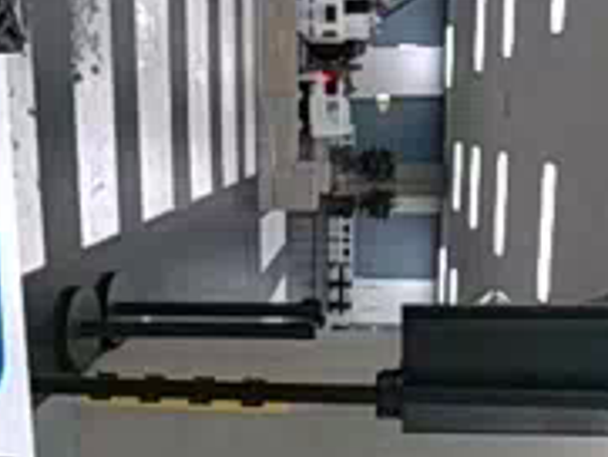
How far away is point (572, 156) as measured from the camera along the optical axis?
5.813 meters

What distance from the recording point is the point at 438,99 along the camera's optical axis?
10425 mm

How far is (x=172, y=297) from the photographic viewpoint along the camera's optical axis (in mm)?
4003

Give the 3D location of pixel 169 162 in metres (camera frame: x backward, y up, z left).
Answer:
(-3.864, 0.347, 0.718)

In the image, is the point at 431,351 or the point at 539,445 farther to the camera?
the point at 539,445

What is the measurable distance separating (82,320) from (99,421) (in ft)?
1.263

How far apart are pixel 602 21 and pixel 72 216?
13.703ft

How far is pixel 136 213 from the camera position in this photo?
10.966 ft

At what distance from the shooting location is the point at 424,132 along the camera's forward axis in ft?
34.389

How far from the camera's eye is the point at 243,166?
605.2cm

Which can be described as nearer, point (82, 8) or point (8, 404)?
point (8, 404)

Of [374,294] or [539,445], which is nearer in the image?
[539,445]

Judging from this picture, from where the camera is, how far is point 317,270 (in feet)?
34.540

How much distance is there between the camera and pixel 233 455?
2624 mm

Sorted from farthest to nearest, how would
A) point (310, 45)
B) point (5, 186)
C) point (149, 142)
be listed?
1. point (310, 45)
2. point (149, 142)
3. point (5, 186)

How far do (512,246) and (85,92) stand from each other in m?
5.682

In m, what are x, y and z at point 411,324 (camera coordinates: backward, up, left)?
(-1.848, -0.244, -0.270)

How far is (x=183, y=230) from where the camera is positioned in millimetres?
4214

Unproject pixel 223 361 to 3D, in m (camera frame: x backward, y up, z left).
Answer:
(-2.813, -0.519, 0.317)

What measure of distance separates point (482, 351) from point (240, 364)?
122.3 centimetres

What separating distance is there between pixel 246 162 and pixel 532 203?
9.035ft

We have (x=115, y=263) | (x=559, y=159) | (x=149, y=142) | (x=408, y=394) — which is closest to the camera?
(x=408, y=394)

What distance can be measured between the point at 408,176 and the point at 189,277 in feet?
21.765
